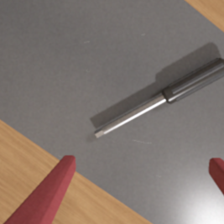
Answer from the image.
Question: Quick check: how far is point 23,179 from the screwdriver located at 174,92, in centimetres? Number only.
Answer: 20.9

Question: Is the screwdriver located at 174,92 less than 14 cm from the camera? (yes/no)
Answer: no

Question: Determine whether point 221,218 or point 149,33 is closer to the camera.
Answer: point 149,33

